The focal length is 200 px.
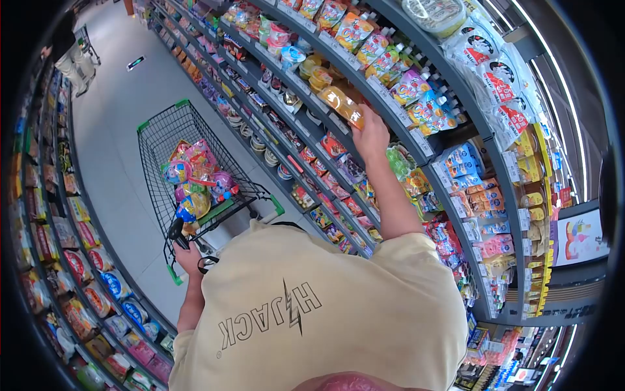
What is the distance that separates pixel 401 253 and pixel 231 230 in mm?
1370

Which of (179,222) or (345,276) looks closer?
(345,276)

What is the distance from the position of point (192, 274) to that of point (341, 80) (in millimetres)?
946

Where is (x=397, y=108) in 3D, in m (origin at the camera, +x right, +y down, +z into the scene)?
(0.261, -0.271, 0.528)

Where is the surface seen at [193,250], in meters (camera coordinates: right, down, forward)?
(-0.401, 0.181, 0.580)

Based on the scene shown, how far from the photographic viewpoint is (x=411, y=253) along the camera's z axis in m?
0.347

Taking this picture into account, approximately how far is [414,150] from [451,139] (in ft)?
0.927

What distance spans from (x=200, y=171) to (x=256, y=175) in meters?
0.793

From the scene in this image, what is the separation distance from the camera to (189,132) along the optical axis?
1.114 m

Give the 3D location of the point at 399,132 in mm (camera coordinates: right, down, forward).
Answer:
(284, -206, 580)

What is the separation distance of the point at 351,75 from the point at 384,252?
516mm

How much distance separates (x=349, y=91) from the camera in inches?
30.03

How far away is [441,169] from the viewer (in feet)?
1.805

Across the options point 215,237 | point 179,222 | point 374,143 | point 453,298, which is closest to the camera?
point 453,298

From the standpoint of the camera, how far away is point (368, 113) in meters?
0.494

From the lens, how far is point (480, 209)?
1.736 feet

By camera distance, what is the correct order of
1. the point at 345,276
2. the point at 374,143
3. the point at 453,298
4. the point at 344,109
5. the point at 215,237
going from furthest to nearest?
the point at 215,237, the point at 344,109, the point at 374,143, the point at 345,276, the point at 453,298

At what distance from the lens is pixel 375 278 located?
0.258 metres

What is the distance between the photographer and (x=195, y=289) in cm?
48.3

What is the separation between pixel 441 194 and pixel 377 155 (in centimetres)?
33.3

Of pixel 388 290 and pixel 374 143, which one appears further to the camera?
pixel 374 143

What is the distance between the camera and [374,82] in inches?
20.28
